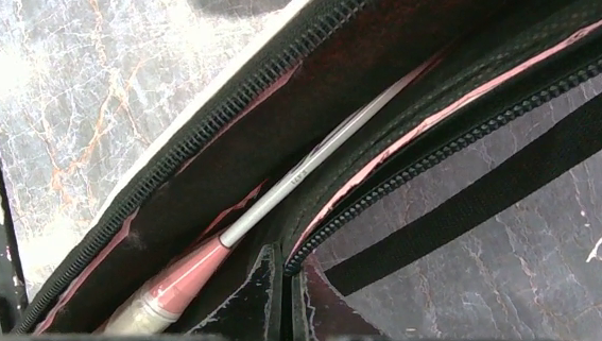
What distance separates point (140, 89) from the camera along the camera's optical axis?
297 millimetres

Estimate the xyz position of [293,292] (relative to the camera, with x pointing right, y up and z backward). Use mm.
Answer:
(-2, -26, -98)

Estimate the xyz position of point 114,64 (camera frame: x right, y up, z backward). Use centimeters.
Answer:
(-12.1, 6.8, -29.9)

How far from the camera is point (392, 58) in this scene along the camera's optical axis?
0.446 feet

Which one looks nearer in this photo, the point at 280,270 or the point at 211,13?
the point at 280,270

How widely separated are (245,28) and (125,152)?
112 millimetres

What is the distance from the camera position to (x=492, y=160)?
267 millimetres

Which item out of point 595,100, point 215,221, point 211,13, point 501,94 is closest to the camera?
point 501,94

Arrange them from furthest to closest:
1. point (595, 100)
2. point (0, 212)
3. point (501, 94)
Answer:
point (0, 212)
point (595, 100)
point (501, 94)

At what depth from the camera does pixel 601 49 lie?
8.5 centimetres

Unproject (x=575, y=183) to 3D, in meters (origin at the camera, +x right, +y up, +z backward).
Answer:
(0.155, -0.008, -0.261)

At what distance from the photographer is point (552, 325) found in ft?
0.88

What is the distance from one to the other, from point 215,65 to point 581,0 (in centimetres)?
22.8

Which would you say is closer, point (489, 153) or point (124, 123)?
point (489, 153)

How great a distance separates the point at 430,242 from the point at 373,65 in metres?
0.17

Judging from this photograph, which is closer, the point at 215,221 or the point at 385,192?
the point at 385,192

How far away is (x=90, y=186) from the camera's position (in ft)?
1.01

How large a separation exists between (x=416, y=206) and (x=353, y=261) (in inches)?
2.02

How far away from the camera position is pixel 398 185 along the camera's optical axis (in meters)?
0.10

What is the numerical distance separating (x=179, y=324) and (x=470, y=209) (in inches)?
7.32

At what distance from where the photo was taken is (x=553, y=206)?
263 mm

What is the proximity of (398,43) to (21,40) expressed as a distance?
0.28m

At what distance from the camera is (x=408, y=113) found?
101mm
